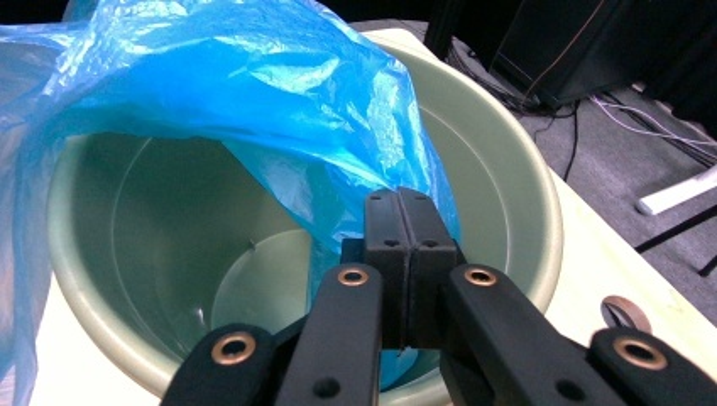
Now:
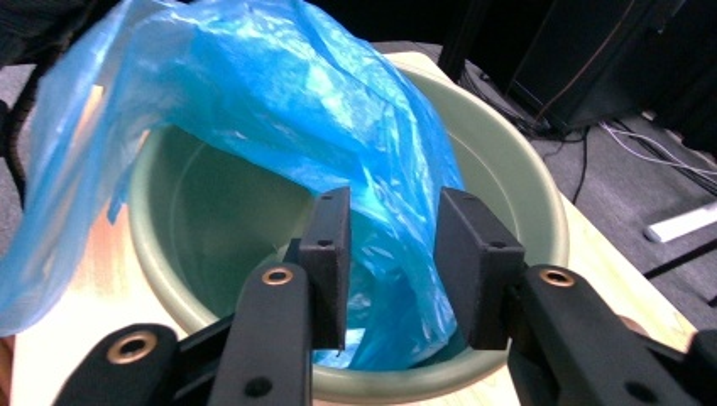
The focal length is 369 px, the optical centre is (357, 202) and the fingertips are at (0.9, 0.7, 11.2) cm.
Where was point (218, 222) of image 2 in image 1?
[175, 223]
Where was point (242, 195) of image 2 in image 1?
[202, 191]
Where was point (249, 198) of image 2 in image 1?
[210, 195]
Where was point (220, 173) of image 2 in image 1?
[173, 170]
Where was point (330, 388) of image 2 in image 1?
out of view
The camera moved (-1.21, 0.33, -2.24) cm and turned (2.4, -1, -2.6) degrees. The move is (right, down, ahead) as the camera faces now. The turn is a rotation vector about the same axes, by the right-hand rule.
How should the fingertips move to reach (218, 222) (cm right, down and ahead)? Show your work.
Match in image 1: (175, 223)
Lens distortion: small
Corrected for the turn = (175, 223) rotated by (-2.4, 1, 2.6) degrees = (181, 230)
Parallax in x = 181 - 218 = -37 px
Pixels from centre = 181 - 357 = -176 px
Depth = (focal length × move right - pixels from centre × move ahead) / parallax = (369 × (-1.21) - (-176) × (-2.24)) / (-37) = (-446.49 - 394.24) / (-37) = -840.73 / (-37) = 22.7 cm
Right of the camera = (x - centre x) × depth / focal length = (218 - 357) × 22.7 / 369 = -8.6 cm
Down from the camera = (y - centre y) × depth / focal length = (222 - 202) × 22.7 / 369 = 1.2 cm
From the fingertips = (right, down, depth) - fingertips = (-8.6, 1.2, 22.7) - (0.9, 0.7, 11.2) = (-9.5, 0.5, 11.5) cm
Between the fingers? no
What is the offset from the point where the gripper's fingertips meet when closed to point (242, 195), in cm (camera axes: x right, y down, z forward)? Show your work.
Match in image 1: (202, 191)
Lens distortion: small
Corrected for the turn = (202, 191) rotated by (-2.4, 1, 2.6) degrees = (210, 200)
Parallax in x = 210 - 242 = -32 px
Pixels from centre = 210 - 357 = -147 px
Depth = (focal length × move right - pixels from centre × move ahead) / parallax = (369 × (-1.21) - (-147) × (-2.24)) / (-32) = (-446.49 - 329.28) / (-32) = -775.77 / (-32) = 24.2 cm
Right of the camera = (x - centre x) × depth / focal length = (242 - 357) × 24.2 / 369 = -7.5 cm
Down from the camera = (y - centre y) × depth / focal length = (195 - 202) × 24.2 / 369 = -0.5 cm
From the fingertips = (right, down, depth) - fingertips = (-7.5, -0.5, 24.2) - (0.9, 0.7, 11.2) = (-8.4, -1.2, 13.0) cm
Between the fingers? no
